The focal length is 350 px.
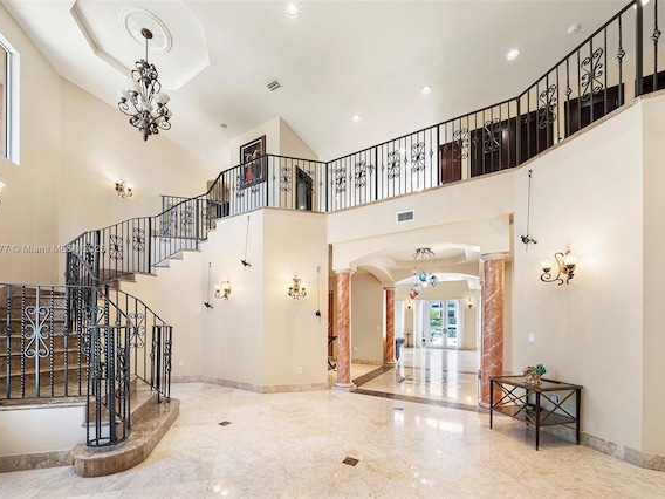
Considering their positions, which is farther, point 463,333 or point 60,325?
point 463,333

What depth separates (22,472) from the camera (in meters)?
3.41

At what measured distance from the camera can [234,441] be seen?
4378 mm

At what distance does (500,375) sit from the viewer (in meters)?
5.84

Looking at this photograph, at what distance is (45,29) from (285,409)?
330 inches

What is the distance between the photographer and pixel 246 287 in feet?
24.2

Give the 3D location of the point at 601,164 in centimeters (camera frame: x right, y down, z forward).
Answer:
(323, -102, 421)

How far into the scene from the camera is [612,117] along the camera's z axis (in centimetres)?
405

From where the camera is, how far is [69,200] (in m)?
8.03

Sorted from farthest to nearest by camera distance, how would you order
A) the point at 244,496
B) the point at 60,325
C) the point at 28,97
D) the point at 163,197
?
the point at 163,197 → the point at 28,97 → the point at 60,325 → the point at 244,496

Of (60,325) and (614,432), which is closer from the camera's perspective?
(614,432)

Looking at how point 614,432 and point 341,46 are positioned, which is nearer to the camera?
point 614,432

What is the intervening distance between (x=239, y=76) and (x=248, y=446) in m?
6.76

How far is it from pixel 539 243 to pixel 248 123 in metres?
7.19

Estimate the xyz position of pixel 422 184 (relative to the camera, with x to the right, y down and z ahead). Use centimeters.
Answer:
(246, -178, 959)

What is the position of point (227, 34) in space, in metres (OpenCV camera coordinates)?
(-1.87, -3.82, 6.18)

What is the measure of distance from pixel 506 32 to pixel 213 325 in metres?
8.00

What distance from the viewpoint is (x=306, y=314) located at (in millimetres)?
7367

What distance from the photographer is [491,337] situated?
584 centimetres

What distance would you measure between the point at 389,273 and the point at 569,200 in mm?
6802

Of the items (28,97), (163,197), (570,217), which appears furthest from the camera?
(163,197)

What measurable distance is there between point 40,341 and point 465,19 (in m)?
7.39

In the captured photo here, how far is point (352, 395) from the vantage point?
6913 mm
